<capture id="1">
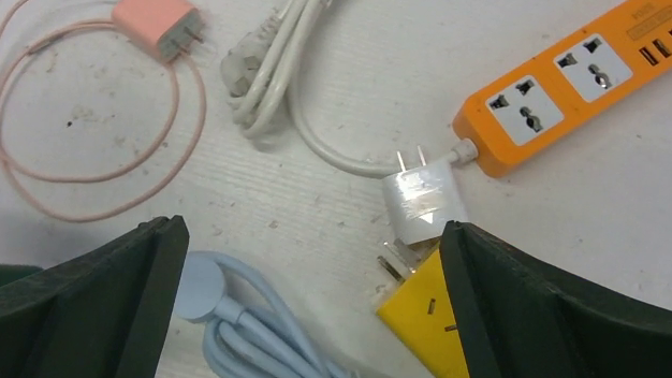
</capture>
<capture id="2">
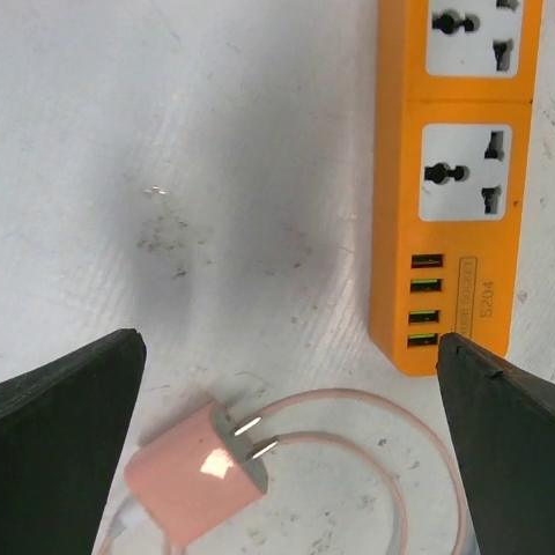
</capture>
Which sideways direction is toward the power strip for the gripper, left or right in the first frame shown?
Right.
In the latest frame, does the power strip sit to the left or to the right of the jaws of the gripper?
Right.
